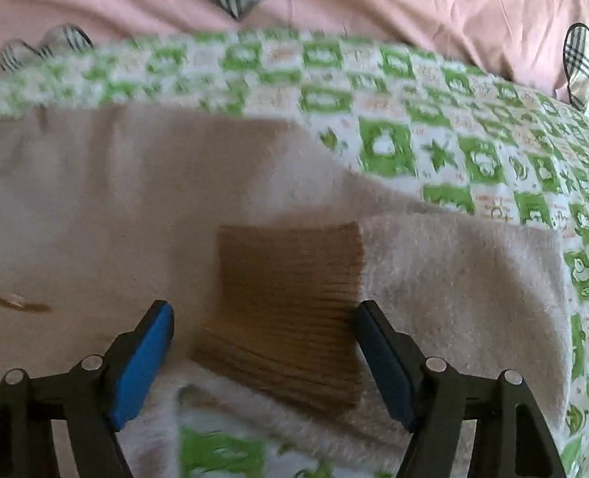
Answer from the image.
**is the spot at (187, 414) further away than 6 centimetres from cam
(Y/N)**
Y

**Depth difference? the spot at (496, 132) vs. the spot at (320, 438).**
10.8 centimetres

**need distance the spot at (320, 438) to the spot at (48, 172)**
25.0 centimetres

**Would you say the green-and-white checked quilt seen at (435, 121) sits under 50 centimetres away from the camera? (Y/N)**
Y

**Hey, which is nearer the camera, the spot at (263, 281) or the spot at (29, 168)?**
The spot at (263, 281)

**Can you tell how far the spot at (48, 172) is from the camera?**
16.7 centimetres

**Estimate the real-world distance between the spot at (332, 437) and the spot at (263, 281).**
7.0 centimetres

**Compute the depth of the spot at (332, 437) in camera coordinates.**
9.7 centimetres

